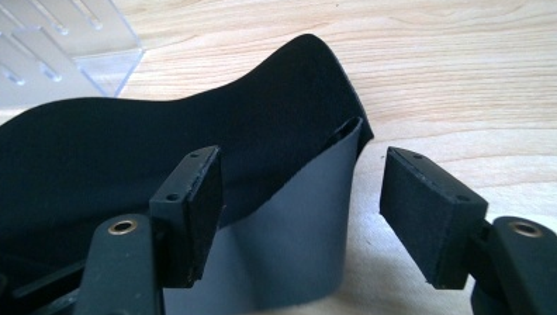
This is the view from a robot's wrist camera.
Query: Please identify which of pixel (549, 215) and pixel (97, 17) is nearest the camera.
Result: pixel (549, 215)
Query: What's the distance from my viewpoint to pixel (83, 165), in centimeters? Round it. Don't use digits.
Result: eighteen centimetres
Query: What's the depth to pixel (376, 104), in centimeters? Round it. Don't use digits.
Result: eighteen centimetres
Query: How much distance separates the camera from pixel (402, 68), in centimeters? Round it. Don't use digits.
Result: nineteen centimetres
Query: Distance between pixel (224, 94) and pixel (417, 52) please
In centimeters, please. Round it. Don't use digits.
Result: thirteen centimetres
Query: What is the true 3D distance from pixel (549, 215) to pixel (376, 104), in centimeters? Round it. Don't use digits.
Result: nine centimetres
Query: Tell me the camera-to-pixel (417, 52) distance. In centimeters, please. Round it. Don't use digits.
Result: nineteen centimetres
